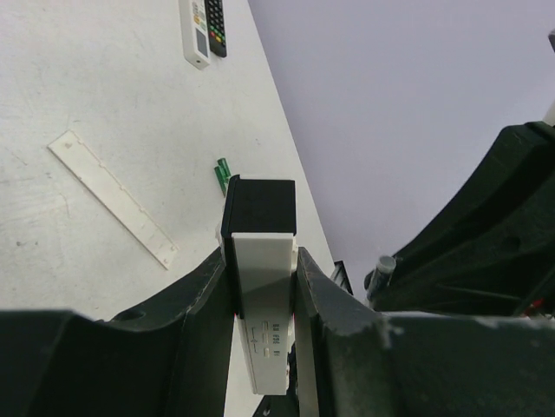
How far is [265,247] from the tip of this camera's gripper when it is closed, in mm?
47

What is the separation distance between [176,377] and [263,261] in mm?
51

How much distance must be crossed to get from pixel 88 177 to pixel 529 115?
721 mm

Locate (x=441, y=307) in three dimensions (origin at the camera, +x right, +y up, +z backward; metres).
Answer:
(0.100, -0.057, -0.204)

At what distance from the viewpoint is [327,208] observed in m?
0.801

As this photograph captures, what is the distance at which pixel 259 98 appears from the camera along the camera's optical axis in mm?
650

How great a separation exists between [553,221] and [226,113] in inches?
17.72

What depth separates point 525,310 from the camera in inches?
7.50

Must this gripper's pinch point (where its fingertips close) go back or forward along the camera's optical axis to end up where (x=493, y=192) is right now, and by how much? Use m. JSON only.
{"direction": "forward", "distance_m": 0.025}

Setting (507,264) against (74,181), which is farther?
(74,181)

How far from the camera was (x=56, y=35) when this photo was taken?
0.952 feet

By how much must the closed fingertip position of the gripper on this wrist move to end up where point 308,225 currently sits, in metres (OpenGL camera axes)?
(0.073, -0.010, -0.566)

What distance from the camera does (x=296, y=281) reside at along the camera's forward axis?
11.0 cm

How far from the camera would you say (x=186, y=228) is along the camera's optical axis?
1.239 feet

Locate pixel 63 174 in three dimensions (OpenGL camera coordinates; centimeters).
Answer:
(-16.7, 3.0, -26.6)

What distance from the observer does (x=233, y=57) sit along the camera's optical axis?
1.941ft

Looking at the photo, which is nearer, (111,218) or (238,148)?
(111,218)

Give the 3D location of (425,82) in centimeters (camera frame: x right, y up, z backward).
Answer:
(29.4, 25.4, -66.4)

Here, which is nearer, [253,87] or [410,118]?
[253,87]

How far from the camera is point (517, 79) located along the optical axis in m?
0.612

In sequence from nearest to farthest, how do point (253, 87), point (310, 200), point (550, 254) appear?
point (550, 254)
point (253, 87)
point (310, 200)

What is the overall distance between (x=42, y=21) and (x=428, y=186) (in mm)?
677

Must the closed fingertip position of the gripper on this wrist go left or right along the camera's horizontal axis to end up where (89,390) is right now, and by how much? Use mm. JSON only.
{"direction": "left", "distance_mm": 17}

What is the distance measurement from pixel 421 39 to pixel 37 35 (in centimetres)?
63.3

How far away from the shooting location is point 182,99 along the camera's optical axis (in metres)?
0.430

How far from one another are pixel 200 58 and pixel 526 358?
1.636 feet

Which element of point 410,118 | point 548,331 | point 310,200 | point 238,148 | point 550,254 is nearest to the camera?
point 548,331
